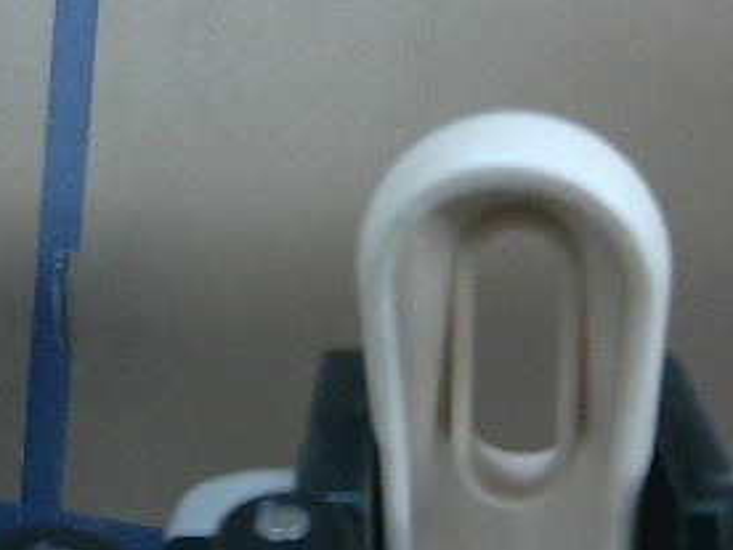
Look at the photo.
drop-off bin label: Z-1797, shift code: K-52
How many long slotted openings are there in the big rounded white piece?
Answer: There is one slotted opening.
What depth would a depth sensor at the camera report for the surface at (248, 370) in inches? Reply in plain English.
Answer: From the lens, the surface at (248, 370) is about 10.8 in away.
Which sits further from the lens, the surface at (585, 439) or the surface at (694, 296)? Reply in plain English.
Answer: Of the surface at (694, 296) and the surface at (585, 439), the one farther from the camera is the surface at (694, 296).
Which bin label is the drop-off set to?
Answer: The drop-off bin label is Z-1797.
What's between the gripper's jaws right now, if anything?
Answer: a white, round-ended piece with a slot
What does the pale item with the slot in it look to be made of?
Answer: It looks like smooth molded plastic.
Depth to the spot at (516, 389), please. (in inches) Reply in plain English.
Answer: In camera coordinates, the spot at (516, 389) has a depth of 10.3 in.
